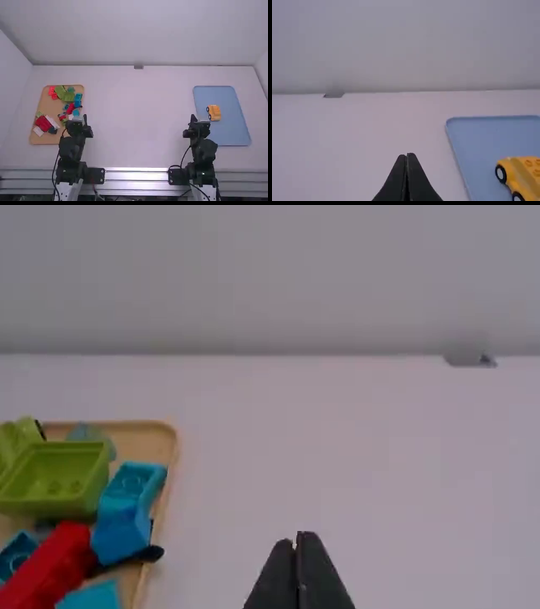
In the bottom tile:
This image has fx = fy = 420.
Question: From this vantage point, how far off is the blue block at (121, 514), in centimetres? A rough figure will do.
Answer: 31

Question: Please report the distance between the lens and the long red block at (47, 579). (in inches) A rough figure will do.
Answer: 10

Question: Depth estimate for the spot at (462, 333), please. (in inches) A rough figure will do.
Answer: 22

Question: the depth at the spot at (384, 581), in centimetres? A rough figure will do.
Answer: 28

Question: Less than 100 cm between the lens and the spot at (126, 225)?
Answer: Yep

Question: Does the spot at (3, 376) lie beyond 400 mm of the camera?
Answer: Yep

